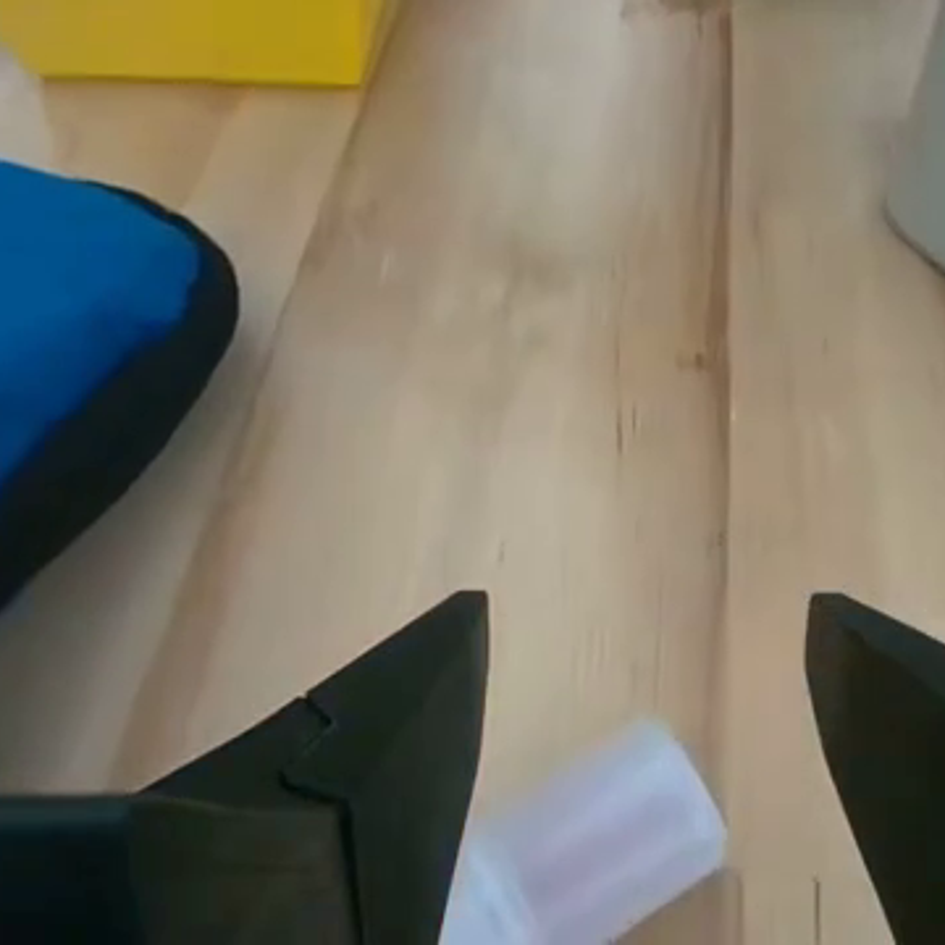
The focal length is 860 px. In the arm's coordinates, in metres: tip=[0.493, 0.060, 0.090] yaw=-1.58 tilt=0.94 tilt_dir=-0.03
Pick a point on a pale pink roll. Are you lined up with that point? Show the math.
Pale pink roll: at (597, 828)
Spot straight below the gripper: (629, 765)
Error right in the picture ~ -0.006 m
Error up in the picture ~ -0.012 m
Picture right, in the arm's axes = (cos(yaw), sin(yaw)) = (cos(-1.58), sin(-1.58)) = (-0.009, -1.000)
Picture up, in the arm's axes = (-sin(yaw), cos(yaw)) = (1.000, -0.009)
Move = error right * picture right + error up * picture up = -0.006 * (-0.009, -1.000) + (-0.012) * (1.000, -0.009) = (-0.012, 0.006) m
Goal = tip + move = (0.493, 0.060) + (-0.012, 0.006) = (0.481, 0.066) m
Distance to move = sqrt((-0.012)**2 + 0.006**2) = 0.013 m
Lined up (within 0.02 m)? 0.013 < 0.02, so yes
